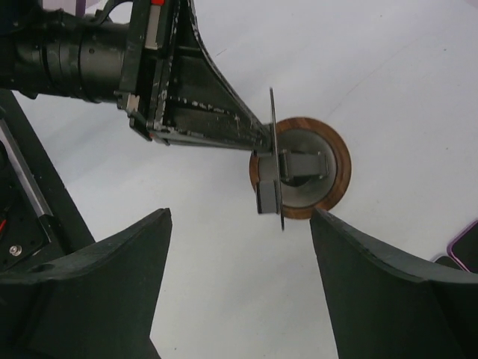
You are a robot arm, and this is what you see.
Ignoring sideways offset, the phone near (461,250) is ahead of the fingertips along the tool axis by 75 mm.
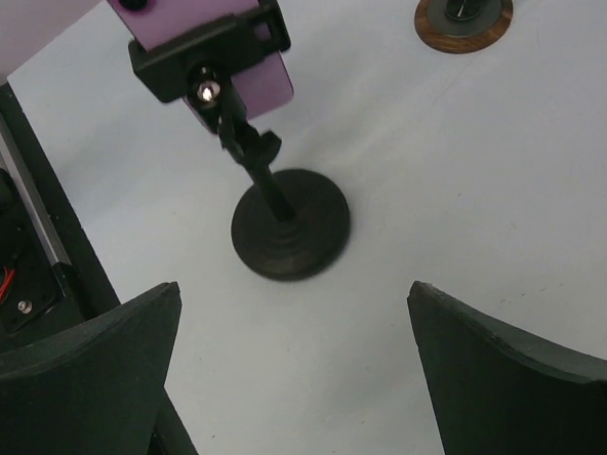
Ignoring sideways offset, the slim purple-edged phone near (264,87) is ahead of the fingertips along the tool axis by 178 mm.
